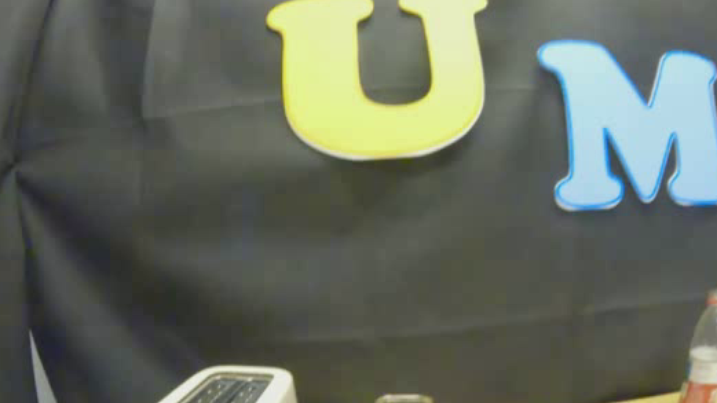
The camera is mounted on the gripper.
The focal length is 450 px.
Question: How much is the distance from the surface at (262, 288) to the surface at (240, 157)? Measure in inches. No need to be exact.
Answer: 9

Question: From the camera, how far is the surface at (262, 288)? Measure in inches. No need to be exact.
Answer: 26

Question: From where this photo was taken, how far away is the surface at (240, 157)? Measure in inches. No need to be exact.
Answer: 26

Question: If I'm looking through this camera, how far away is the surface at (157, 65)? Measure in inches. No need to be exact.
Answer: 27

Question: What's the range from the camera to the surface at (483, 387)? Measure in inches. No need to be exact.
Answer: 24

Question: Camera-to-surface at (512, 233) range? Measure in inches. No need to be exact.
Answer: 25

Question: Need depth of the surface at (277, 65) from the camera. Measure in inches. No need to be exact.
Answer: 26

